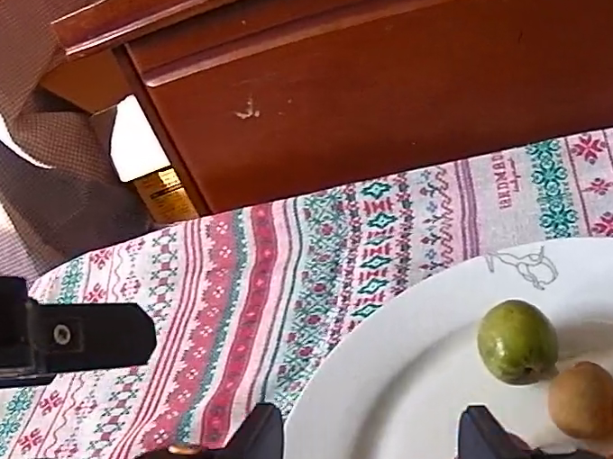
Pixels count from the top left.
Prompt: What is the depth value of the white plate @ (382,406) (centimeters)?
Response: approx. 26.4 cm

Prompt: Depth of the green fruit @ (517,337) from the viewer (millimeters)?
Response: approx. 237 mm

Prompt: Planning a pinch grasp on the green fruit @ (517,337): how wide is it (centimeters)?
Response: approx. 2.9 cm

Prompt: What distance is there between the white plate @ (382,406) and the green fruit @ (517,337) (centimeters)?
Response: approx. 6.3 cm

